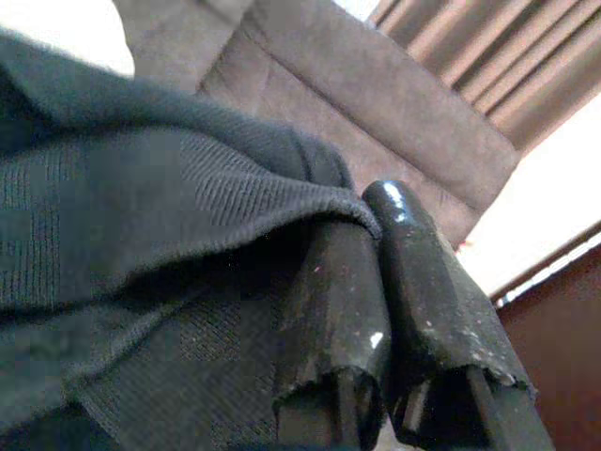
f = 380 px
How far from the camera would you say the point at [217, 204] is?
Answer: 7.6 centimeters.
Camera distance of the point at [117, 405]?
Answer: 7.8 centimeters.
Does the point at [234, 51] lie beyond 50 centimeters of the camera?
Answer: Yes.
Say the depth of the point at [310, 273].
Answer: 6.2 centimeters.
What's the distance to the point at [465, 110] from the camera position?
Answer: 100.7 centimeters.
